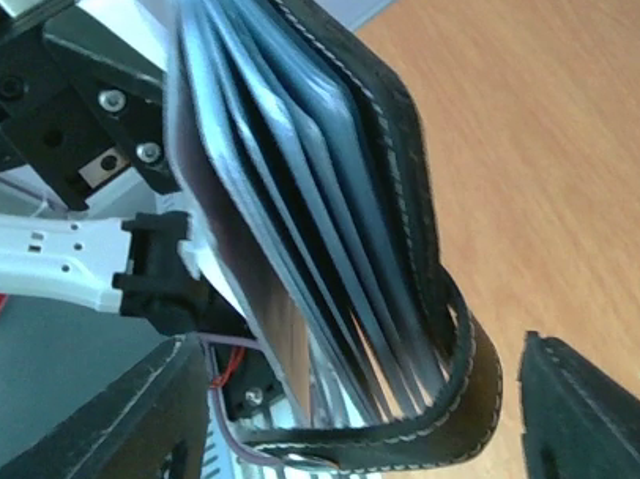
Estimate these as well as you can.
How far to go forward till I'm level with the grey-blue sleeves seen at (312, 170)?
1.5 cm
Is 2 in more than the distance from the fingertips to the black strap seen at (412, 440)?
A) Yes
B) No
A) Yes
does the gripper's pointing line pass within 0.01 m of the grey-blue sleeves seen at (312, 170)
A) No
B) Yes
A) No
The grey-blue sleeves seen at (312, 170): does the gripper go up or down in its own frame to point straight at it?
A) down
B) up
B) up
